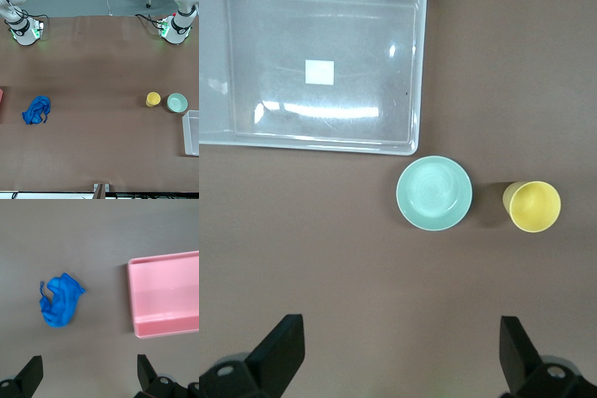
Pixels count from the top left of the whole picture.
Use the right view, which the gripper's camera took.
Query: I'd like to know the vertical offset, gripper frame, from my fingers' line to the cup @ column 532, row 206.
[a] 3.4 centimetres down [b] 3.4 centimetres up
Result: [b]
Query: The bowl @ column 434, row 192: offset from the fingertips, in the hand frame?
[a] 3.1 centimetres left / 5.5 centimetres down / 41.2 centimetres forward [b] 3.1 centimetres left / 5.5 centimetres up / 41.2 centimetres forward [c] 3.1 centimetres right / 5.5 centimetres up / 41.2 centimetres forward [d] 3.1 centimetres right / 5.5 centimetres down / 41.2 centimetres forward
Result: [c]
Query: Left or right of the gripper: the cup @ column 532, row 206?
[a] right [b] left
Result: [a]
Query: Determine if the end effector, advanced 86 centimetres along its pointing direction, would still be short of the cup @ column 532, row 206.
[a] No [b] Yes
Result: [a]
